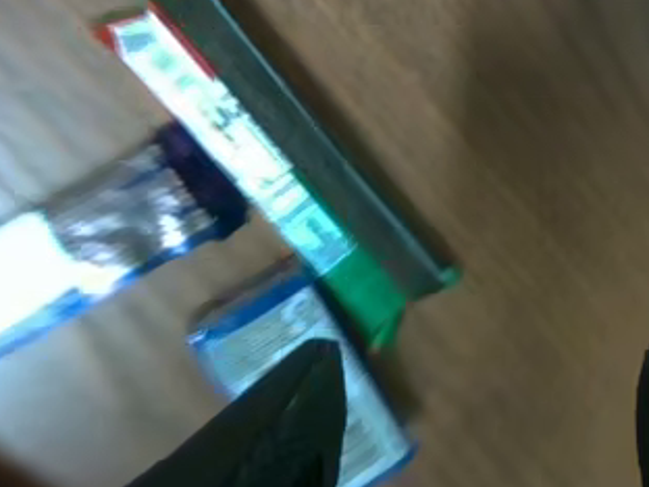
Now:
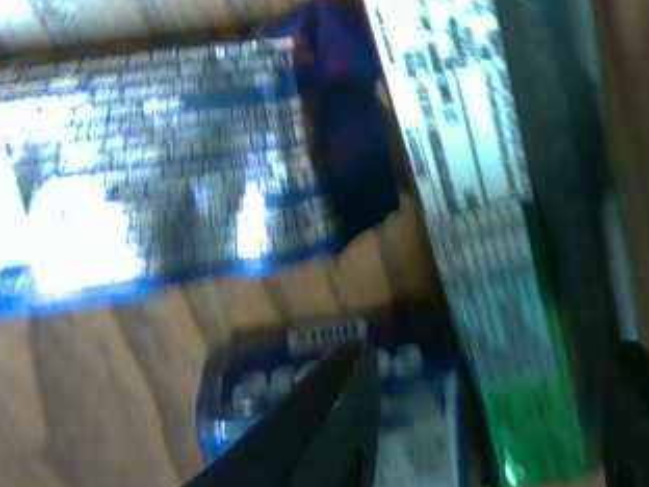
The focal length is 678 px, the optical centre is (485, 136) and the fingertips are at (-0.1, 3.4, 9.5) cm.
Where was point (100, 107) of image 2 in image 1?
[89, 206]
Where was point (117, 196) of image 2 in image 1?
[108, 241]
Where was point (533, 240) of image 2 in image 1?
[306, 186]
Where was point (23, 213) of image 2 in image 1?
[73, 263]
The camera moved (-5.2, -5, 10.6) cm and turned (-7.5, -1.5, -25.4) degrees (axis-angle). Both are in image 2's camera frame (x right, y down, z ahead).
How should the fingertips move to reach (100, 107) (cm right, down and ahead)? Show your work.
Same point in image 1: (89, 206)
Lens distortion: small
Without the rotation = (89, 206) rotated by (7.5, 1.5, 25.4) degrees = (135, -53)
Disparity in y = -53 - 107 = -160 px
Pixels from centre = -53 - 136 = -189 px
Depth = (focal length * move down - pixels from centre * move ahead) / disparity = (678 * (-5) - (-189) * 10.6) / (-160) = (-3390 - (-2003.4)) / (-160) = -1386.6 / (-160) = 8.7 cm
Right of the camera = (x - centre x) * depth / focal length = (100 - 485) * 8.7 / 678 = -4.9 cm
Down from the camera = (y - centre y) * depth / focal length = (107 - 136) * 8.7 / 678 = -0.4 cm
From the fingertips = (right, down, depth) - fingertips = (-4.9, -0.4, 8.7) - (-0.1, 3.4, 9.5) = (-4.8, -3.8, -0.8) cm
Between the fingers? no
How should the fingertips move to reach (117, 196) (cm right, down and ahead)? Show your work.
Same point in image 1: (108, 241)
Lens distortion: small
Without the rotation = (108, 241) rotated by (7.5, 1.5, 25.4) degrees = (140, -12)
Disparity in y = -12 - 196 = -208 px
Pixels from centre = -12 - 136 = -148 px
Depth = (focal length * move down - pixels from centre * move ahead) / disparity = (678 * (-5) - (-148) * 10.6) / (-208) = (-3390 - (-1568.8)) / (-208) = -1821.2 / (-208) = 8.8 cm
Right of the camera = (x - centre x) * depth / focal length = (117 - 485) * 8.8 / 678 = -4.8 cm
Down from the camera = (y - centre y) * depth / focal length = (196 - 136) * 8.8 / 678 = 0.8 cm
From the fingertips = (right, down, depth) - fingertips = (-4.8, 0.8, 8.8) - (-0.1, 3.4, 9.5) = (-4.7, -2.6, -0.7) cm
Between the fingers? no
